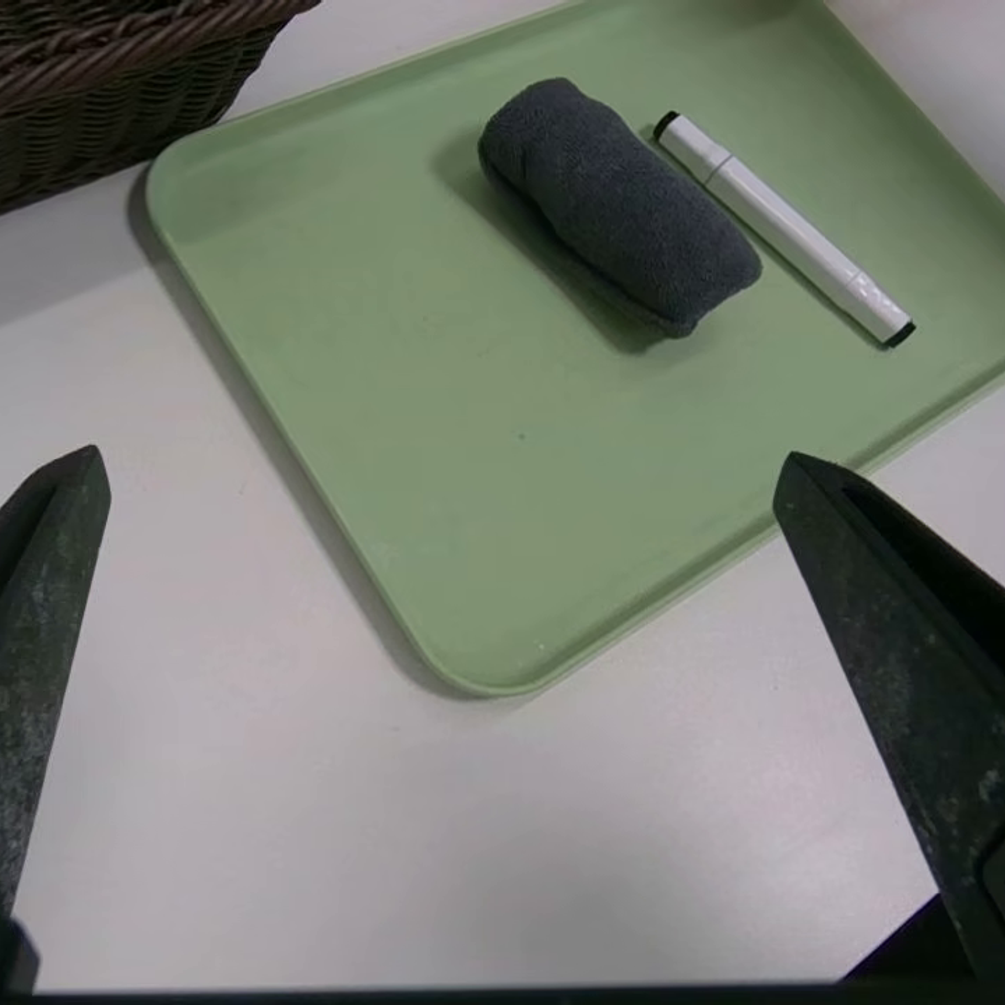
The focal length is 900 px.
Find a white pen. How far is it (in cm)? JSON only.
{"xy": [772, 218], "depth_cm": 41.2}
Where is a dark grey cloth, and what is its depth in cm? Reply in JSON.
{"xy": [666, 260], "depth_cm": 35.8}
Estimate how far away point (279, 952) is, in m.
0.288
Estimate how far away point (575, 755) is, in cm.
32.5
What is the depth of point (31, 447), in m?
0.336
